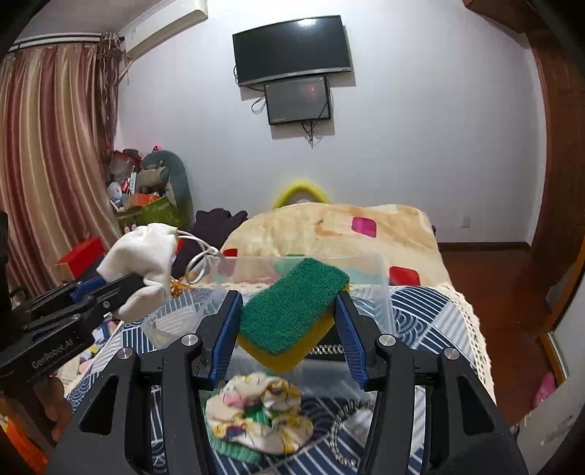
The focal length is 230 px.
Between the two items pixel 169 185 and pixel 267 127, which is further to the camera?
pixel 169 185

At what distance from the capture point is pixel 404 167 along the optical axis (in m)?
1.286

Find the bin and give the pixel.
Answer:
(379,291)

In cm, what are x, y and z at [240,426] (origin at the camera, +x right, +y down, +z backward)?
(-3.6, 14.6, -13.3)

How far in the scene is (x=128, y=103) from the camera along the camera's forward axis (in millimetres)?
1402

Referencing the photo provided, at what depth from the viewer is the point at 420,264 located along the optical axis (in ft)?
1.793

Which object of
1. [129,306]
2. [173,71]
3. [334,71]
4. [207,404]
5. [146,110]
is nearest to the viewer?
[129,306]

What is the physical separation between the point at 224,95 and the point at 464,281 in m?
2.073

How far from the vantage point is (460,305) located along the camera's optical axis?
23.1cm

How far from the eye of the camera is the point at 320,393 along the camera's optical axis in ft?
0.578

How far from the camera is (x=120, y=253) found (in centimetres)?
13.6

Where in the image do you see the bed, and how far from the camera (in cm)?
(431,321), 21.2 cm

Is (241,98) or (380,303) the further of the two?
(241,98)

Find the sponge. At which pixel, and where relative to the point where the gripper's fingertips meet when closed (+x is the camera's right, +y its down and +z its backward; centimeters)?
[292,310], offset (0.2, -0.2, 1.7)

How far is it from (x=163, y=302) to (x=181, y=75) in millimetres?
1872

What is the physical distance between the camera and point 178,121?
4.720ft

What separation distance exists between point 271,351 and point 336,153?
1.445 metres

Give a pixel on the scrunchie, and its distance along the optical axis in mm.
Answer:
[255,413], 154 mm

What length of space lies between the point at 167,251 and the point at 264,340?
101 millimetres

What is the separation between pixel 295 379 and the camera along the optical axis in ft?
0.549

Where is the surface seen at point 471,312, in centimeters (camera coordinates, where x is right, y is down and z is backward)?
(25.0, 9.5, -21.7)
